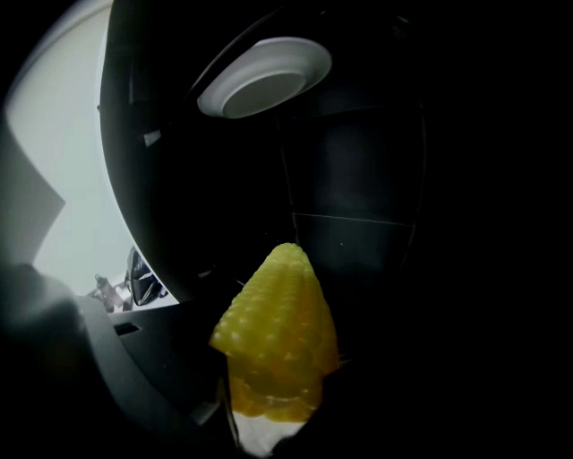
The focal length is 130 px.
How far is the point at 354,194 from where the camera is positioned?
0.252m

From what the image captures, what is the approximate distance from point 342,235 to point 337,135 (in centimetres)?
21.3

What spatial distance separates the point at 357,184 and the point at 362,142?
0.255 feet

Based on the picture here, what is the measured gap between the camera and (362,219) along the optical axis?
264mm

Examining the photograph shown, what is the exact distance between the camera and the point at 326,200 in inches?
11.50

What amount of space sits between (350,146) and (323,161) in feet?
0.199

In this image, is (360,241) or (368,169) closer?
(368,169)

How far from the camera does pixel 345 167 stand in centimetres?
23.9

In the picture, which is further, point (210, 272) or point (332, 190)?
point (332, 190)

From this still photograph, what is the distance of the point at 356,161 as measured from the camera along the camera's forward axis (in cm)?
22.4

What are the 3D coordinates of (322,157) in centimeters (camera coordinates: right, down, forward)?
(7.2, -14.3, 25.4)

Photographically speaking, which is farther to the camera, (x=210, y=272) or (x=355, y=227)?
(x=355, y=227)

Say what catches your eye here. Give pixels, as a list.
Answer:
- white plate (264, 75)
- corn (277, 341)

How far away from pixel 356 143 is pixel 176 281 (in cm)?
37.1

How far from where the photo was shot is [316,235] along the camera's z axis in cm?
34.6

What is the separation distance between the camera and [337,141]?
225 millimetres

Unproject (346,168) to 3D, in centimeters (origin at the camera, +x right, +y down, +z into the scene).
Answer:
(11.4, -11.5, 23.9)

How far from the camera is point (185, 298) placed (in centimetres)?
16.4
